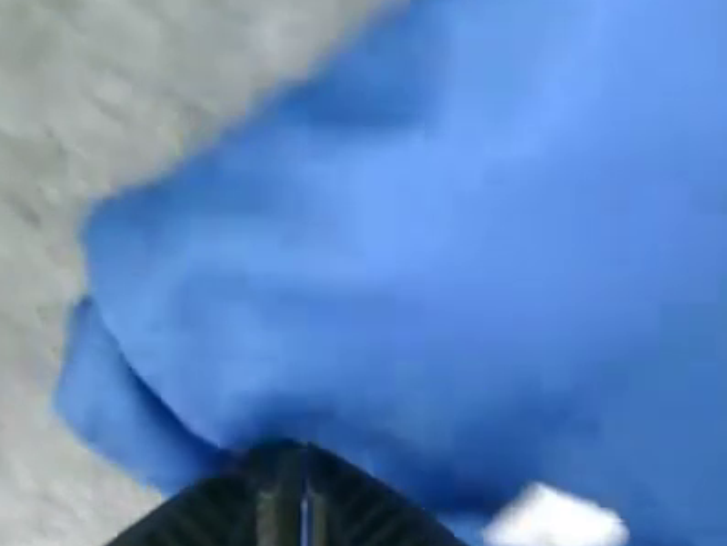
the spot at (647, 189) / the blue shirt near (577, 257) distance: 0.013 metres
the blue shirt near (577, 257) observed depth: 0.122 metres
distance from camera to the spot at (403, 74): 0.112 metres
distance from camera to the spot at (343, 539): 0.108 metres
